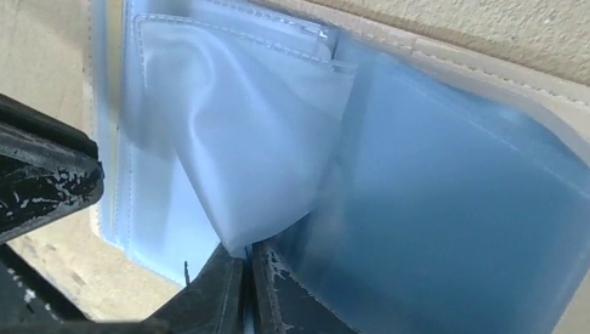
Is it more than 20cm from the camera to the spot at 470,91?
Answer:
no
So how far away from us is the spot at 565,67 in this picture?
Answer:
3.9in
